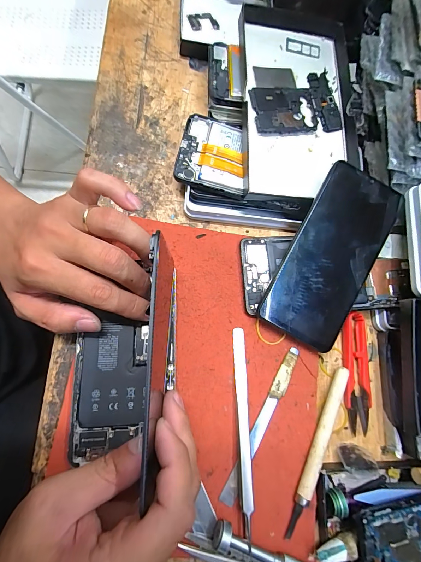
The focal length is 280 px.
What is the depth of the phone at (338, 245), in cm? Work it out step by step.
Edge pixels: (373, 177), (291, 336)
Physical size parallel to the image plane ≈ 15.2 cm
Size in pixels = √((373 − 291)² + (336 − 177)²) = 179 px
Depth = focal length × physical size ÷ size in pixels = 280 × 15.2 ÷ 179 = 23.8 cm
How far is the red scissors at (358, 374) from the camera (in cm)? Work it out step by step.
Edge pixels: (358, 312), (363, 436)
Physical size parallel to the image plane ≈ 10.8 cm
Size in pixels = √((363 − 358)² + (436 − 312)²) = 124 px
Depth = focal length × physical size ÷ size in pixels = 280 × 10.8 ÷ 124 = 24.4 cm
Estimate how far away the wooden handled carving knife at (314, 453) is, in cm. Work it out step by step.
Edge pixels: (344, 366), (290, 537)
Physical size parallel to the image plane ≈ 14.3 cm
Size in pixels = √((344 − 290)² + (537 − 366)²) = 179 px
Depth = focal length × physical size ÷ size in pixels = 280 × 14.3 ÷ 179 = 22.4 cm
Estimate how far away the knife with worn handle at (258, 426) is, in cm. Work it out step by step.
Edge pixels: (296, 348), (224, 504)
Physical size parallel to the image plane ≈ 14.0 cm
Size in pixels = √((296 − 224)² + (504 − 348)²) = 172 px
Depth = focal length × physical size ÷ size in pixels = 280 × 14.0 ÷ 172 = 22.8 cm
